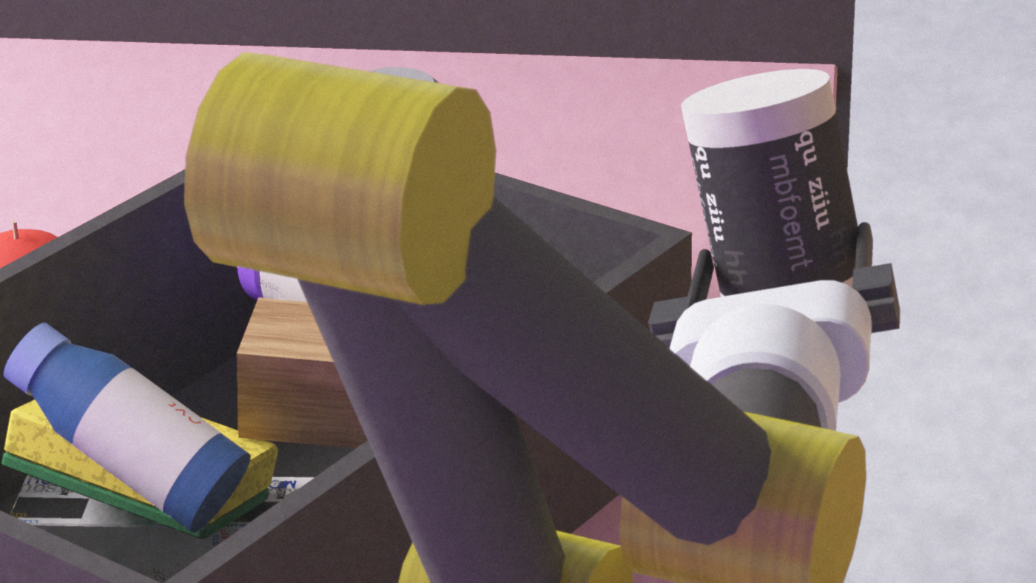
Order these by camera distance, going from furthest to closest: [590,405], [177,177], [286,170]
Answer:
[177,177], [590,405], [286,170]

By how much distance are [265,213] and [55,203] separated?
916 millimetres

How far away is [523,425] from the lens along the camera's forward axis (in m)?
1.18

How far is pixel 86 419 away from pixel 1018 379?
5.778 feet

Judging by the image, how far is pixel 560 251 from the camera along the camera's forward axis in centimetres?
130.0

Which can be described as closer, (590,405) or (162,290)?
(590,405)

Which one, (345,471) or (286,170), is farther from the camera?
(345,471)

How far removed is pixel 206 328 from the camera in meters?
1.36

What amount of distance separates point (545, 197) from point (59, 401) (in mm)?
304

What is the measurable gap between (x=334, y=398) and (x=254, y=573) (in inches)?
5.95

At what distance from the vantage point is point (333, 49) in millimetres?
1769

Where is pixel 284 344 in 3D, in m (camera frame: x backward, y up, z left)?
(-1.169, -0.024, 0.108)

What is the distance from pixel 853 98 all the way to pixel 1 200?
1931 millimetres

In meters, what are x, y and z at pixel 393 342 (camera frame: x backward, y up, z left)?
(-0.725, -0.015, 0.036)

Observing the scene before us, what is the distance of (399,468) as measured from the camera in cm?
78.0

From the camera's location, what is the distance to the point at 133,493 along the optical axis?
113.9 cm

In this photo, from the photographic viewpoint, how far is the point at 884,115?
3287mm

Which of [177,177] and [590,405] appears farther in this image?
[177,177]

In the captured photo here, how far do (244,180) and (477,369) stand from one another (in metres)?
0.10

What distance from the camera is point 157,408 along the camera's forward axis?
3.592 feet

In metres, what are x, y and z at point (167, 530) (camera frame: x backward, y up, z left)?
(-1.177, -0.111, 0.163)

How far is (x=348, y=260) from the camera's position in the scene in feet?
2.22

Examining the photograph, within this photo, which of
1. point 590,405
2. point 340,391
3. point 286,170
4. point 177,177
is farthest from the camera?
point 177,177
